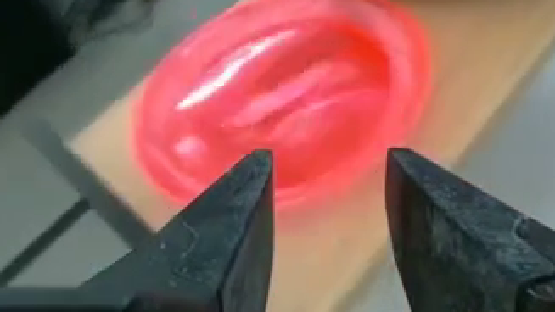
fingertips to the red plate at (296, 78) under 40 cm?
Yes
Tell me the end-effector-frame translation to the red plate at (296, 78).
Left 0.4 cm, down 4.4 cm, forward 18.6 cm
